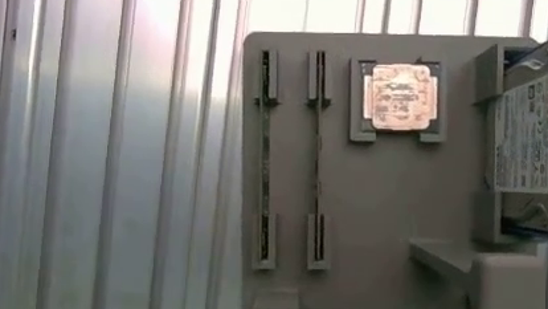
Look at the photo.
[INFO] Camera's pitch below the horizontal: 86°
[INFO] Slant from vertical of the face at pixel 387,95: 88°
